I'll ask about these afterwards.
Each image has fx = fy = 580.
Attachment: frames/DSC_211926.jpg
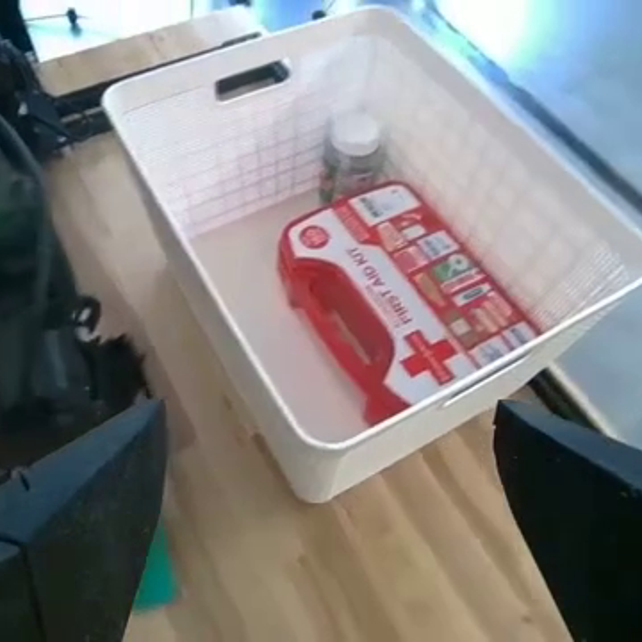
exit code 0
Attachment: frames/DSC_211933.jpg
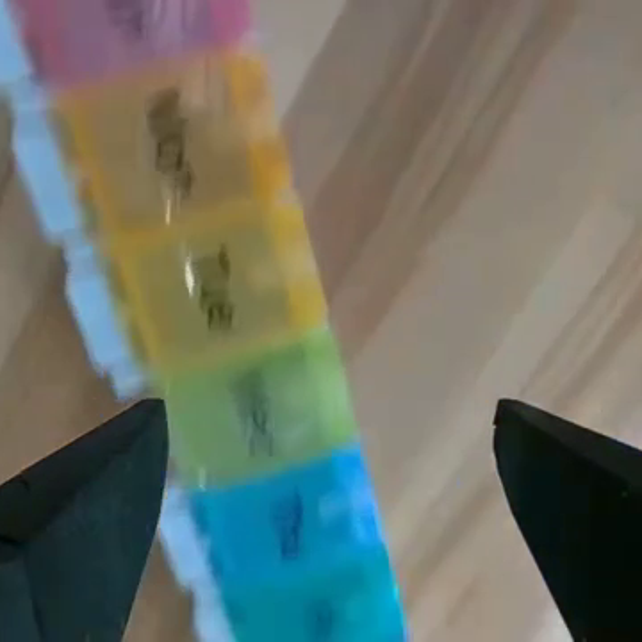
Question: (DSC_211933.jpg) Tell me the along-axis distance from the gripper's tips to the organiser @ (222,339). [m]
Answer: About 0.03 m along the axis.

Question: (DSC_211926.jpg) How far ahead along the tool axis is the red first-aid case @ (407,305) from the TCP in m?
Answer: 0.41 m more.

